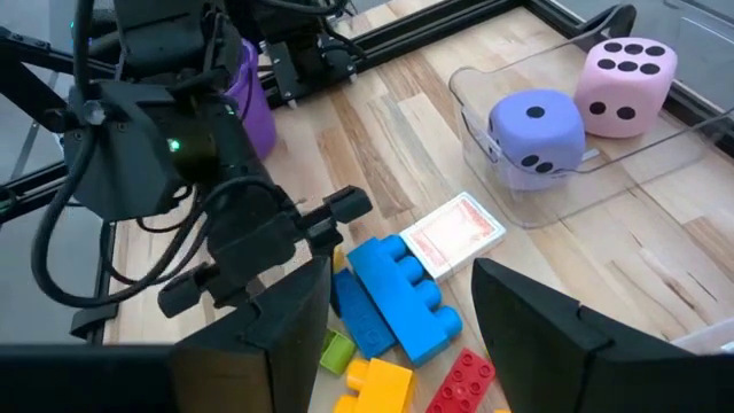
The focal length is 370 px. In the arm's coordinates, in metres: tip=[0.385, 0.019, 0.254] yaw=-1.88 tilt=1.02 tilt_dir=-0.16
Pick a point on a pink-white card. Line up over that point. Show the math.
Pink-white card: at (460, 230)
Spot straight below the gripper: (452, 412)
Error right in the image ≈ 0.031 m
Error up in the image ≈ 0.165 m
Image right, in the arm's axes = (cos(yaw), sin(yaw)) = (cos(-1.88), sin(-1.88)) = (-0.304, -0.953)
Image up, in the arm's axes = (-sin(yaw), cos(yaw)) = (0.953, -0.304)
Move = error right · image right + error up · image up = 0.031 · (-0.304, -0.953) + 0.165 · (0.953, -0.304) = (0.148, -0.080) m
New position = tip + move = (0.385, 0.019) + (0.148, -0.080) = (0.533, -0.061) m
Length of the move = √(0.148² + (-0.080)²) = 0.168 m
Lined up before moving (within 0.02 m)? 0.168 ≥ 0.02, so no
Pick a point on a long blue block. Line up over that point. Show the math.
Long blue block: at (406, 296)
Spot straight below the gripper: (452, 412)
Error right in the image ≈ -0.029 m
Error up in the image ≈ 0.094 m
Image right, in the arm's axes = (cos(yaw), sin(yaw)) = (cos(-1.88), sin(-1.88)) = (-0.304, -0.953)
Image up, in the arm's axes = (-sin(yaw), cos(yaw)) = (0.953, -0.304)
Move = error right · image right + error up · image up = -0.029 · (-0.304, -0.953) + 0.094 · (0.953, -0.304) = (0.098, -0.001) m
New position = tip + move = (0.385, 0.019) + (0.098, -0.001) = (0.483, 0.018) m
Length of the move = √(0.098² + (-0.001)²) = 0.098 m
Lined up before moving (within 0.02 m)? 0.098 ≥ 0.02, so no
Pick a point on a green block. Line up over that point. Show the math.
Green block: at (337, 350)
Spot straight below the gripper: (452, 412)
Error right in the image ≈ -0.099 m
Error up in the image ≈ 0.052 m
Image right, in the arm's axes = (cos(yaw), sin(yaw)) = (cos(-1.88), sin(-1.88)) = (-0.304, -0.953)
Image up, in the arm's axes = (-sin(yaw), cos(yaw)) = (0.953, -0.304)
Move = error right · image right + error up · image up = -0.099 · (-0.304, -0.953) + 0.052 · (0.953, -0.304) = (0.080, 0.079) m
New position = tip + move = (0.385, 0.019) + (0.080, 0.079) = (0.465, 0.098) m
Length of the move = √(0.080² + 0.079²) = 0.112 m
Lined up before moving (within 0.02 m)? 0.112 ≥ 0.02, so no
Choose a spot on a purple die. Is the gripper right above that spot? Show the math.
Purple die: at (536, 122)
Spot straight below the gripper: (452, 412)
Error right in the image ≈ 0.117 m
Error up in the image ≈ 0.235 m
Image right, in the arm's axes = (cos(yaw), sin(yaw)) = (cos(-1.88), sin(-1.88)) = (-0.304, -0.953)
Image up, in the arm's axes = (-sin(yaw), cos(yaw)) = (0.953, -0.304)
Move = error right · image right + error up · image up = 0.117 · (-0.304, -0.953) + 0.235 · (0.953, -0.304) = (0.188, -0.183) m
New position = tip + move = (0.385, 0.019) + (0.188, -0.183) = (0.573, -0.164) m
Length of the move = √(0.188² + (-0.183)²) = 0.262 m
Lined up (within 0.02 m)? 0.262 ≥ 0.02, so no
